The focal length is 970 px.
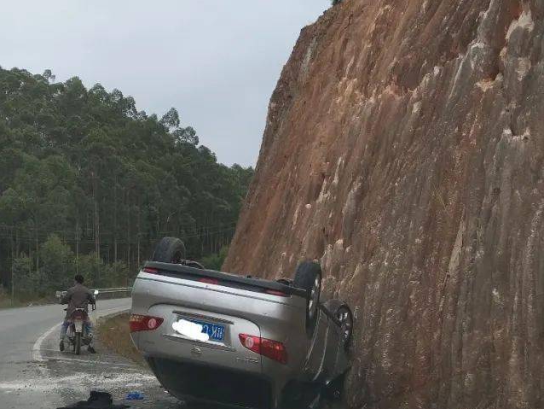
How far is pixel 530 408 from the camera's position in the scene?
8045 mm

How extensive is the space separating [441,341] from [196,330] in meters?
2.39

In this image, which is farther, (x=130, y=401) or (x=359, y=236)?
(x=359, y=236)

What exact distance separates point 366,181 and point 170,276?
16.8ft

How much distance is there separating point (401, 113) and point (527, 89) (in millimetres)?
3708

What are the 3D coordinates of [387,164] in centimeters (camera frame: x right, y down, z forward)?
(156, -54, 1322)

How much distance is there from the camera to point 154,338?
9454 millimetres

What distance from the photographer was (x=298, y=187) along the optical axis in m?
20.4

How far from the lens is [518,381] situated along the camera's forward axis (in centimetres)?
832

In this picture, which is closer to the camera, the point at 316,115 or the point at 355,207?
the point at 355,207

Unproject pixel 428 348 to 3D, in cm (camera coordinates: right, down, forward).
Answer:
(156, 144, 991)

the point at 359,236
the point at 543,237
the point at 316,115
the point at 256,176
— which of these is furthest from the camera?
the point at 256,176

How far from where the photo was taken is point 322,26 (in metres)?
28.2

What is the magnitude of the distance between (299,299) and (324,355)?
3.75 ft

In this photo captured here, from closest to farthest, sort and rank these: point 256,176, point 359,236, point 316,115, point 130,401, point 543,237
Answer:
1. point 543,237
2. point 130,401
3. point 359,236
4. point 316,115
5. point 256,176

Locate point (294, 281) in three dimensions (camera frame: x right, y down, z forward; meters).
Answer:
(0.22, 0.76, 9.70)

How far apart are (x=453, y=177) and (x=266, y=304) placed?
2.91 meters

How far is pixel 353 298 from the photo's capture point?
12215mm

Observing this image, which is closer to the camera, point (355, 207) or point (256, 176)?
point (355, 207)

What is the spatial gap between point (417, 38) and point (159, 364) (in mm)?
6698

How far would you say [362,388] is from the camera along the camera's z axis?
10.8 m

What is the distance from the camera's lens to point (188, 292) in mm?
9374

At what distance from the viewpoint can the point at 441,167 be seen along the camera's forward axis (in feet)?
36.4
